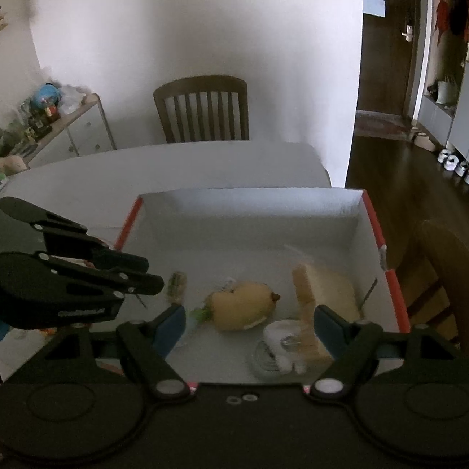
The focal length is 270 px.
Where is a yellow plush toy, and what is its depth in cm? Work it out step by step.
Location: (241, 308)
Edges: (237, 285), (252, 327)
Apparent span = sqrt((252 - 237)^2 + (327 - 285)^2) = 45 px
True span ≈ 4.9 cm
Distance = focal length * true span / apparent span = 270 * 4.9 / 45 = 29.4 cm
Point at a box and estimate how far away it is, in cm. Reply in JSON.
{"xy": [213, 235], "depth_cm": 36.1}
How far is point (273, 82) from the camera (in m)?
1.05
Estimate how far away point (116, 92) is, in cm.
107.7
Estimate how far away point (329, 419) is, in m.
0.04
